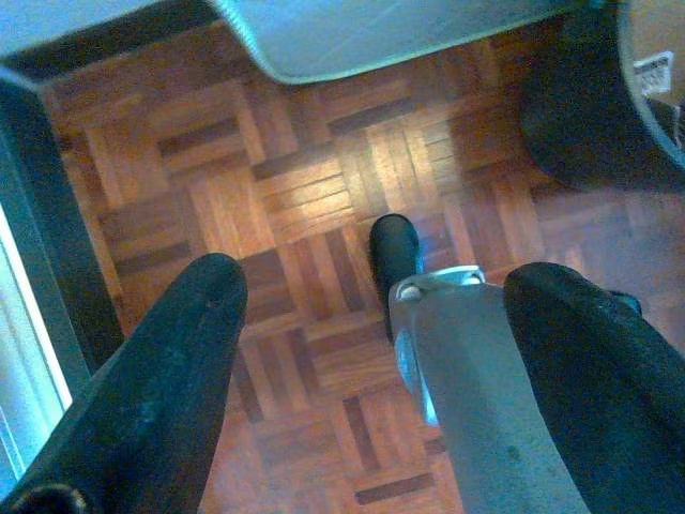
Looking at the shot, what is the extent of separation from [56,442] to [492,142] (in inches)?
25.27

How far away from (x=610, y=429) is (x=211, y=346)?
0.210 feet

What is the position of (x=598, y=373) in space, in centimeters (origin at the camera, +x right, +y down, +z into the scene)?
(4.0, 1.9, 6.9)

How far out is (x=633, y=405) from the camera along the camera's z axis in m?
0.062

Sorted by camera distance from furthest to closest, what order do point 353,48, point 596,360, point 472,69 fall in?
point 472,69 → point 353,48 → point 596,360

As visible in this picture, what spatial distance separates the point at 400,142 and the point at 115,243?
0.446 metres

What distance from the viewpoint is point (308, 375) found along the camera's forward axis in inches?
26.06

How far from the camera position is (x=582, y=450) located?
0.073 m

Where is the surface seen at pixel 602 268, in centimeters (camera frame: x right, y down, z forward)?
(37.0, 2.0, 63.3)

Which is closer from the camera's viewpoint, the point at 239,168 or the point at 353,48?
the point at 353,48

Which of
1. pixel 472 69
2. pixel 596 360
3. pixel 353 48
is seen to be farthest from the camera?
pixel 472 69

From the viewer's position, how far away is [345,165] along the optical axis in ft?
2.063

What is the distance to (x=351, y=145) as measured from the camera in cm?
62.6

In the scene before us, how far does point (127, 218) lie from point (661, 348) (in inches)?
27.34

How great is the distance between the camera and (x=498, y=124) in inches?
24.27

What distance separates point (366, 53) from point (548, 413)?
54.5 cm

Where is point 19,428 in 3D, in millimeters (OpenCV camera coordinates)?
(-413, 221, 559)

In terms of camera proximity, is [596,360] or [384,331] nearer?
[596,360]

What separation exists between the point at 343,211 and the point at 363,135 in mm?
111

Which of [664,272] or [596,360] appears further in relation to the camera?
[664,272]

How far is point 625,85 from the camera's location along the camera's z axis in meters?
0.333

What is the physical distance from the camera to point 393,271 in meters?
0.585

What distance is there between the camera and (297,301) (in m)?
0.651
